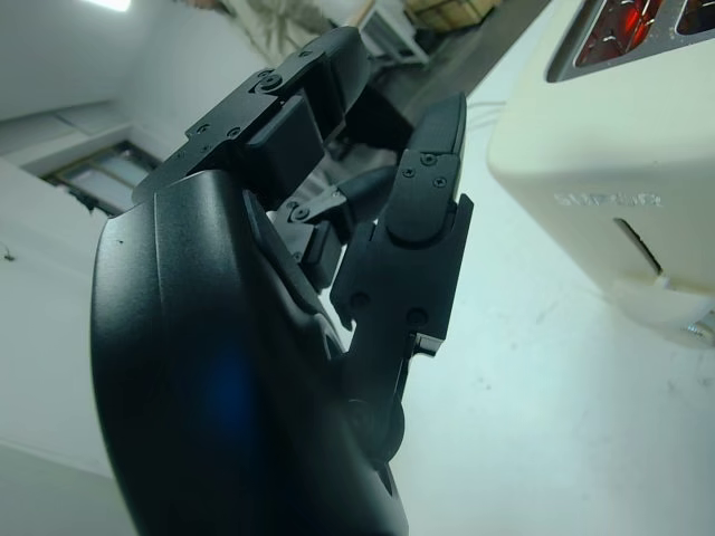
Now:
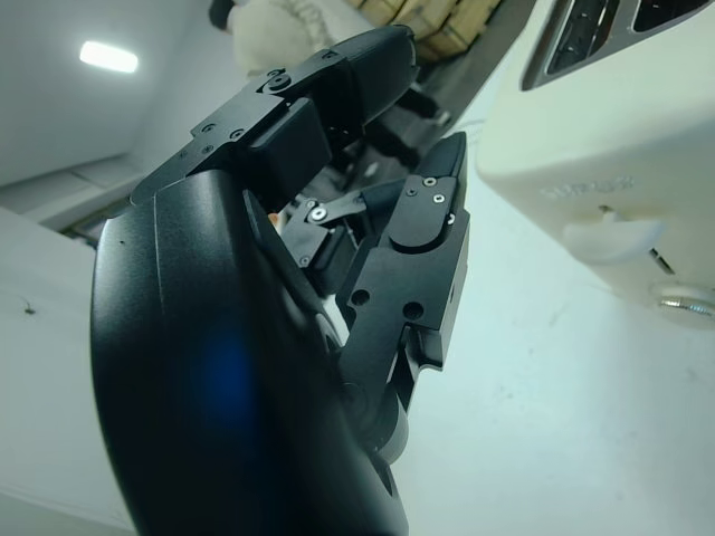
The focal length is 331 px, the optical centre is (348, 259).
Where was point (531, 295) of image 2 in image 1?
[522, 291]
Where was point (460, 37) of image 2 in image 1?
[474, 8]
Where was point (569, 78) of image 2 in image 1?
[598, 76]
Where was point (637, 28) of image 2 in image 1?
[681, 30]
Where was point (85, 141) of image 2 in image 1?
[71, 83]
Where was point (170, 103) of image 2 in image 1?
[163, 49]
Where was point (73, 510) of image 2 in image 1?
[50, 456]
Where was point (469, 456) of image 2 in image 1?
[444, 442]
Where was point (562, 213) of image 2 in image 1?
[572, 220]
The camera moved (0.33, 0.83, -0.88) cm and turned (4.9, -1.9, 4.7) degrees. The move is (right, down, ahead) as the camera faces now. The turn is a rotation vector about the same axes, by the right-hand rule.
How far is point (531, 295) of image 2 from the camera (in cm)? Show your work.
Same point in image 1: (522, 291)
Lens distortion: small
With the camera's turn undone = (522, 291) rotated by (-4.9, 1.9, -4.7) degrees = (541, 305)
Parallax in x = 541 − 531 = 10 px
Pixels from centre = 541 − 348 = 193 px
Depth = (focal length × move right − pixels from centre × move ahead) ÷ parallax = (331 × 0.33 − 193 × (-0.88)) ÷ 10 = (109.23 − (-169.84)) ÷ 10 = 279.07 ÷ 10 = 27.9 cm
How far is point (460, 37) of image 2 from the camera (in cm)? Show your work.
Same point in image 1: (474, 8)
Lens distortion: small
With the camera's turn undone = (474, 8) rotated by (-4.9, 1.9, -4.7) degrees = (460, 38)
Parallax in y = 38 − 37 = 1 px, too small to triangulate
Estimated depth ≈ 252.2 cm
